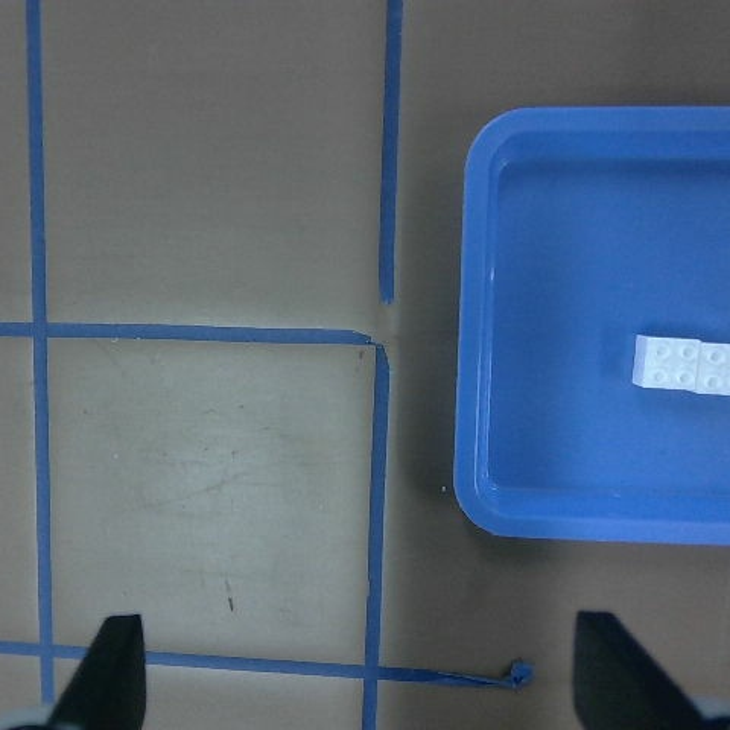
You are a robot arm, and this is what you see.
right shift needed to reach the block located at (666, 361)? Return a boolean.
True
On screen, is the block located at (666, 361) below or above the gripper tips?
Above
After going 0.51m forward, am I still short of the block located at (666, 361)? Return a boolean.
False
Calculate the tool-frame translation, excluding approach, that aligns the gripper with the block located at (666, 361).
Right 0.213m / up 0.031m
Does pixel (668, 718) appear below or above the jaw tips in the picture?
Below
